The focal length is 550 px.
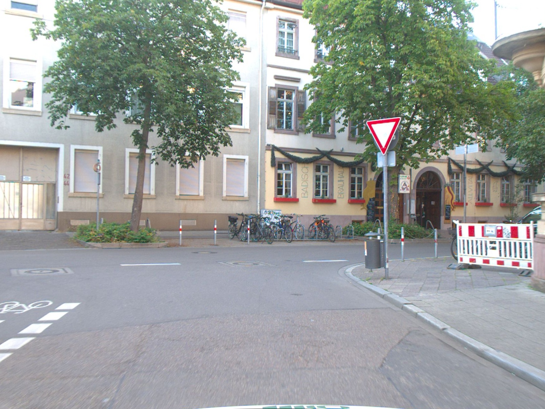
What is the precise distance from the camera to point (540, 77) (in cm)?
1005

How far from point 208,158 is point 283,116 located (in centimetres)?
542

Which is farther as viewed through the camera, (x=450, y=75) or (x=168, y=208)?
(x=168, y=208)

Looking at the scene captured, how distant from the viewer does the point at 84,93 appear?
1943 cm

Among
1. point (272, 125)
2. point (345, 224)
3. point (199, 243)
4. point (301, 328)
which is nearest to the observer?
point (301, 328)

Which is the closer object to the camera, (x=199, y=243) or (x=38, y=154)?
(x=199, y=243)

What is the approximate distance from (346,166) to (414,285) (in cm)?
2173

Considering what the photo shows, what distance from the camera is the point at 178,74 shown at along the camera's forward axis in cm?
1943

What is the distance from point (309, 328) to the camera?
693 cm

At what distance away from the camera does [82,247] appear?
778 inches

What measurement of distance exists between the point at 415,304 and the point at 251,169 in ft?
69.8

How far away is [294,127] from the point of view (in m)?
30.9

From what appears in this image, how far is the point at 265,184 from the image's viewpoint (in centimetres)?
2988

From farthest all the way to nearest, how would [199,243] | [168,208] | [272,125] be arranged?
[272,125]
[168,208]
[199,243]

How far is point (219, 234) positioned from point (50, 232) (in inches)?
304

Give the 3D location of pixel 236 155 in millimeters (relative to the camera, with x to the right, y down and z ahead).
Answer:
(-1893, -2486, 29132)

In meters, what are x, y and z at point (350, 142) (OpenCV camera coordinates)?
(4.63, -3.47, 32.46)

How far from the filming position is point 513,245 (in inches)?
476

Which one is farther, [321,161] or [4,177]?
[321,161]

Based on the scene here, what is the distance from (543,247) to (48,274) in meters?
9.86

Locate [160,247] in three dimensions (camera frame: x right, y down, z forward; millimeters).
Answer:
(-4188, 1526, 20561)

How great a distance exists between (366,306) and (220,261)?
706 cm

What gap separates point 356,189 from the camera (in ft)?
108
